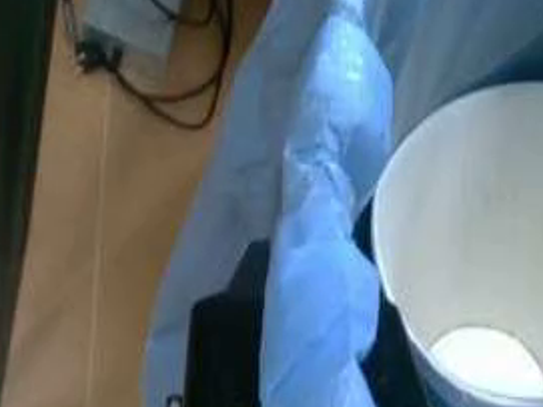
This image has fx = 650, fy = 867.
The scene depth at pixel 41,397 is 0.811m.
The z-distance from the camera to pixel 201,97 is 1.033m.
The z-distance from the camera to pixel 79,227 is 0.902m.
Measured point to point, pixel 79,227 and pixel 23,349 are 0.151m apart.
